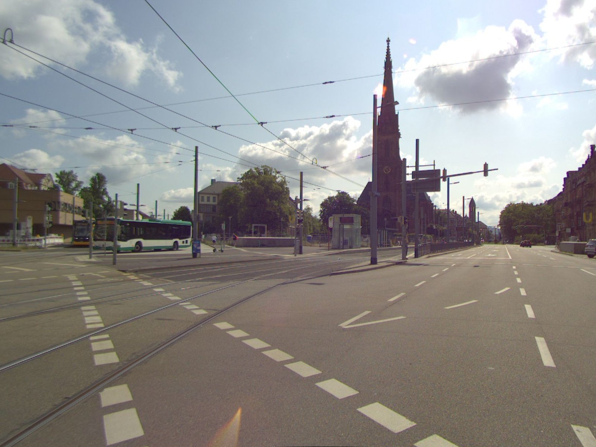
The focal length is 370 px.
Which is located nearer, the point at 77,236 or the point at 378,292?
the point at 378,292

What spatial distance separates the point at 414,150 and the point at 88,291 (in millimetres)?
24585

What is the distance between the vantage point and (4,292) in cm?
1047

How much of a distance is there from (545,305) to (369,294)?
13.4ft

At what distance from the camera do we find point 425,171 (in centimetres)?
2548

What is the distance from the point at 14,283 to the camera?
1233 centimetres

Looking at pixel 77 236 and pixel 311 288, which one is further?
pixel 77 236

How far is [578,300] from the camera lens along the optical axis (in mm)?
8533

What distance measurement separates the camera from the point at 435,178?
25.1 meters

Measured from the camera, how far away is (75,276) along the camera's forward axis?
1430cm

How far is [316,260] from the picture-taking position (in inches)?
912

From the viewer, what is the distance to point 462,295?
364 inches

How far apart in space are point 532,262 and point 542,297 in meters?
12.1

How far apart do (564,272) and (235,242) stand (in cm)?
4700

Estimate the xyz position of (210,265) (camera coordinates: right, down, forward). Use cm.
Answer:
(-445, 208, 1919)

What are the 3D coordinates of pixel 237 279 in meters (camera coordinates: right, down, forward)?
(-2.15, 1.93, 13.47)

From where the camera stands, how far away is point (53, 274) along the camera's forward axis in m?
14.7

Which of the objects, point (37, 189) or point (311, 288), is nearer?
point (311, 288)

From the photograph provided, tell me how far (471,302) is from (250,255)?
18.6 meters

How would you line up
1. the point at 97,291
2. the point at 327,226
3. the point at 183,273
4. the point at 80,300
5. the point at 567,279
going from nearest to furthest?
the point at 80,300 < the point at 97,291 < the point at 567,279 < the point at 183,273 < the point at 327,226

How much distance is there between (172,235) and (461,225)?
48.3 metres

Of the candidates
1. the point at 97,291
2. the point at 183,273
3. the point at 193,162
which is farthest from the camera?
the point at 193,162

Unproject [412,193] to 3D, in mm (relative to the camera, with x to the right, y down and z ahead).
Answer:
(9154, -2282, 28530)
